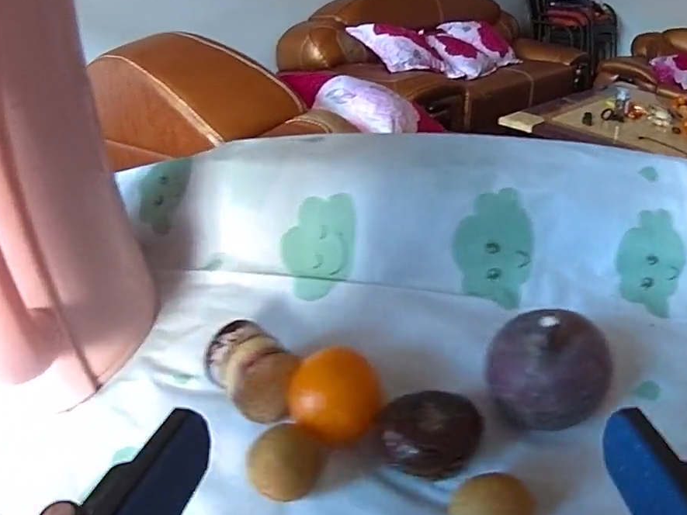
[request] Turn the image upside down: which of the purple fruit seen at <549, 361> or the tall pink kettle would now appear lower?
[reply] the tall pink kettle
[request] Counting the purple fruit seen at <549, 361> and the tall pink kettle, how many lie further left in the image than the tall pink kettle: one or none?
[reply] none
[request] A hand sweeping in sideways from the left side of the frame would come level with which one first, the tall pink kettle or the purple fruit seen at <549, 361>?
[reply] the tall pink kettle
